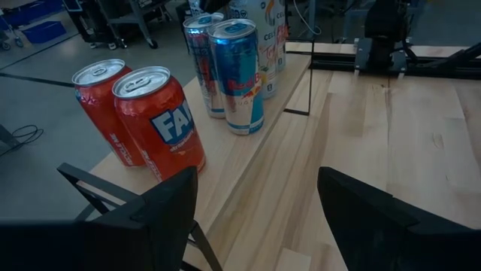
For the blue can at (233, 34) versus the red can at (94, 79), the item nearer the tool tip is the blue can.
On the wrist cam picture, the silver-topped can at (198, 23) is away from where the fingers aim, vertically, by 85 millimetres up.
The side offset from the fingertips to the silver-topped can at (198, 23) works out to 63 millimetres left.
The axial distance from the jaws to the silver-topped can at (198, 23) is 221 millimetres.
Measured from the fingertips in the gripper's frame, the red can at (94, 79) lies 156 millimetres left, 29 millimetres up and 145 millimetres forward.
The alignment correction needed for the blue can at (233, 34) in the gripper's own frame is 20 millimetres left and 70 millimetres up.
